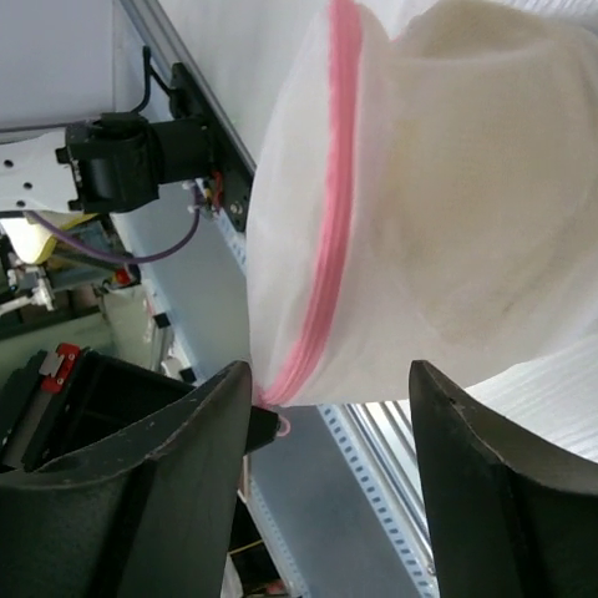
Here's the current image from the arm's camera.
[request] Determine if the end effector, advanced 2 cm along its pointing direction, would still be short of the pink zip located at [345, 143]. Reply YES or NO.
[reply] YES
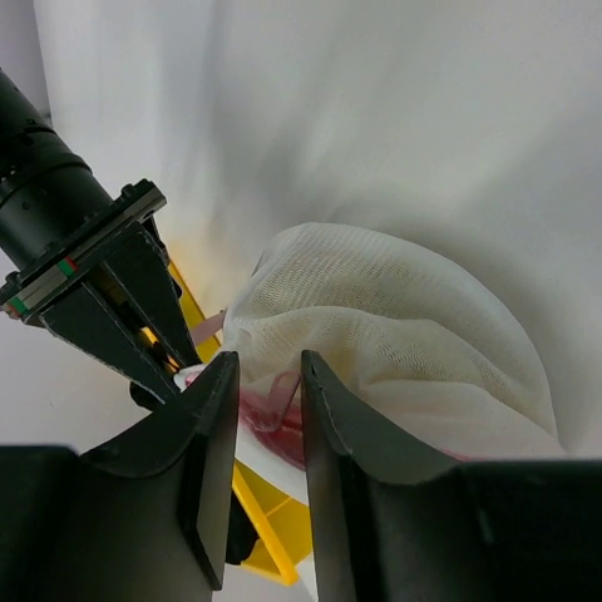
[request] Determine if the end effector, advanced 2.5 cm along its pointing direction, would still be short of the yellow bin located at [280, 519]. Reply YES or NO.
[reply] YES
